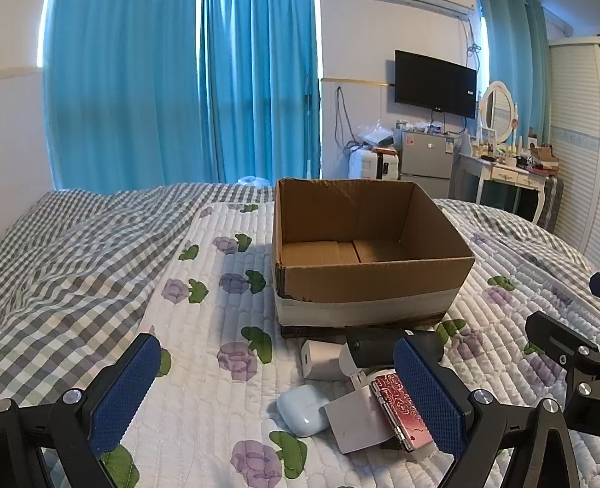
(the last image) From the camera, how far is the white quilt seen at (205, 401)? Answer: approx. 200 mm
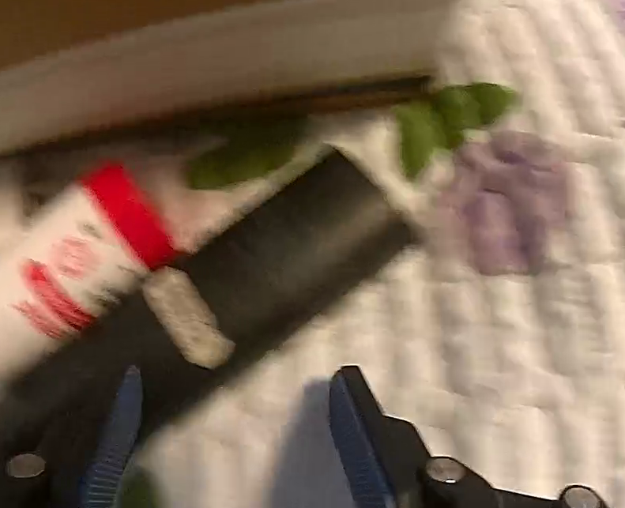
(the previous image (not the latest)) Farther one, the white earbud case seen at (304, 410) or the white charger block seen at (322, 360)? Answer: the white charger block
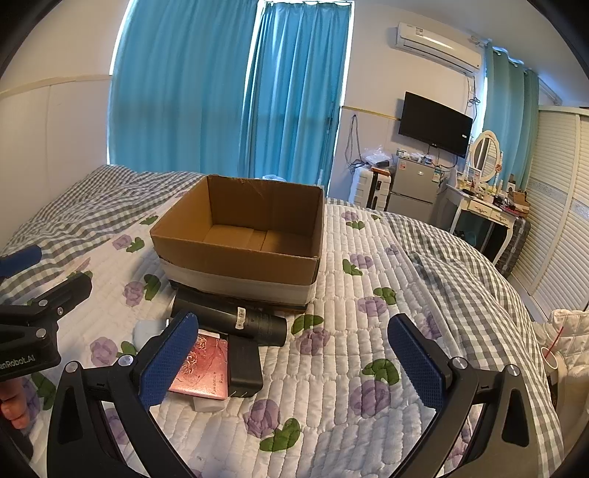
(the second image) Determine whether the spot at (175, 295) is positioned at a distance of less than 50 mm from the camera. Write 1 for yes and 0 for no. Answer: 0
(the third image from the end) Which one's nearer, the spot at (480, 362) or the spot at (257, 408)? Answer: the spot at (257, 408)
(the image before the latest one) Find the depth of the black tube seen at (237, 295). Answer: approx. 117 mm
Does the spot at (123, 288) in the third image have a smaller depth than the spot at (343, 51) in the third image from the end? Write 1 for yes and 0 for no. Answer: 1
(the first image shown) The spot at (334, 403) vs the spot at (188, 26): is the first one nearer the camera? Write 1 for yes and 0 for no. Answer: 1
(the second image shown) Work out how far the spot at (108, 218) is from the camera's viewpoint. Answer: approx. 121 mm
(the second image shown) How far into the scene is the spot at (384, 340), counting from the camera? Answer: approx. 131 mm
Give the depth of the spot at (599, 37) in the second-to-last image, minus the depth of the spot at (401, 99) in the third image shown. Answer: -1426 mm
